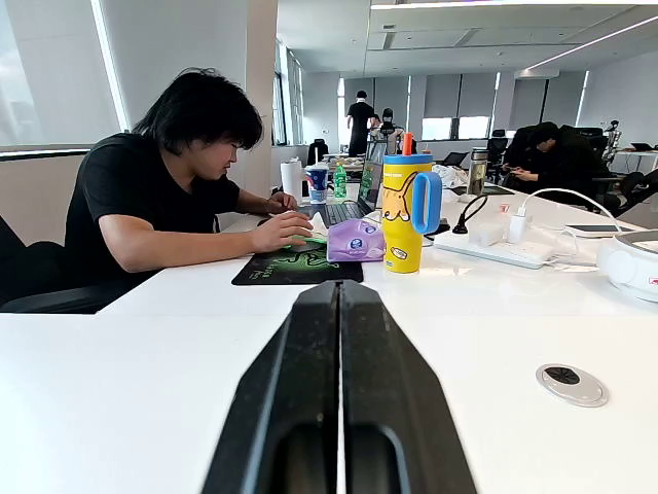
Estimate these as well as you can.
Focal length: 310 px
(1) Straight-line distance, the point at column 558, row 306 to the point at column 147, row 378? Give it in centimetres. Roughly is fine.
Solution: Roughly 54 cm.
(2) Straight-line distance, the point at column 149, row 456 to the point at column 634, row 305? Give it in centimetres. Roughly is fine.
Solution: Roughly 62 cm.
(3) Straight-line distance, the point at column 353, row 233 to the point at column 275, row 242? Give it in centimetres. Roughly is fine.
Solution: Roughly 18 cm.
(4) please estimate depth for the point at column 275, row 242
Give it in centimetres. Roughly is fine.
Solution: Roughly 69 cm.
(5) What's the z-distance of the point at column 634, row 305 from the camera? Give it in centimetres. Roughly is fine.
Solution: Roughly 45 cm.
